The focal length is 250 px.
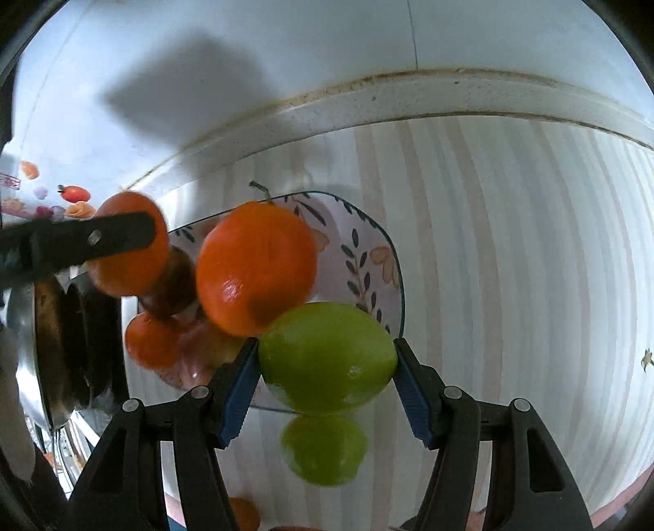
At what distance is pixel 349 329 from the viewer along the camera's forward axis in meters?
0.095

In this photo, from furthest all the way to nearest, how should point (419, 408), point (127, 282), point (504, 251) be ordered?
point (504, 251), point (127, 282), point (419, 408)

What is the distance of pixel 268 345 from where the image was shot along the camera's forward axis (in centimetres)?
9.9

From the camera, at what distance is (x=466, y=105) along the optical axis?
160 mm

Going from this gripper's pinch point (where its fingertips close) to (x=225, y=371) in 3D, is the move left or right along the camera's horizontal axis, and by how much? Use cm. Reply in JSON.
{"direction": "left", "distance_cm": 3.8}

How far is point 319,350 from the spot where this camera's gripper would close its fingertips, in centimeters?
4.0

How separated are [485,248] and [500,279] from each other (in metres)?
0.025

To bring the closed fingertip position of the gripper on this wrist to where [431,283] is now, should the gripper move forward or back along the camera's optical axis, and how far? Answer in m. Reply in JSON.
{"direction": "forward", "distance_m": 0.040}

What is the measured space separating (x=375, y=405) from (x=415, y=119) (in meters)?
0.243

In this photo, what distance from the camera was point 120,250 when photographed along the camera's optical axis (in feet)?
0.295

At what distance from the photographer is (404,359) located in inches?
3.64

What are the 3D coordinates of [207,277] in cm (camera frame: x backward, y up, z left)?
(-13.7, 0.0, 6.9)

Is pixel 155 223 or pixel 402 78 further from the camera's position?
pixel 402 78

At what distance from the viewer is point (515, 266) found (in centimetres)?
14.9

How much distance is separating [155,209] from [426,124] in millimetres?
218

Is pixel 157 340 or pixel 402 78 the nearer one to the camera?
pixel 402 78

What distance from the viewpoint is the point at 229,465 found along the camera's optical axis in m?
0.206

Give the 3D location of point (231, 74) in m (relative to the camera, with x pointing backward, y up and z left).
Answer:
(-0.137, 0.157, 0.073)

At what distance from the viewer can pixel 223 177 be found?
244mm

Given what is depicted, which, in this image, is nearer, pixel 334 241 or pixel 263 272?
pixel 263 272

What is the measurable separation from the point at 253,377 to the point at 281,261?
63 mm

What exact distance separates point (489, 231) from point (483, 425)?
14.9 centimetres

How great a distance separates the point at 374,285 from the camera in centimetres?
16.7

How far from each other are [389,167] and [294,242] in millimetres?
110

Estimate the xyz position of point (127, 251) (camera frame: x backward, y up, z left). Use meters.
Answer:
(-0.094, 0.013, 0.096)

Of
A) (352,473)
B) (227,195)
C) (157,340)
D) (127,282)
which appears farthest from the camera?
(227,195)

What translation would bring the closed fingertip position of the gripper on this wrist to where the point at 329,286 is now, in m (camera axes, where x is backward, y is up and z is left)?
(-0.056, 0.030, -0.001)
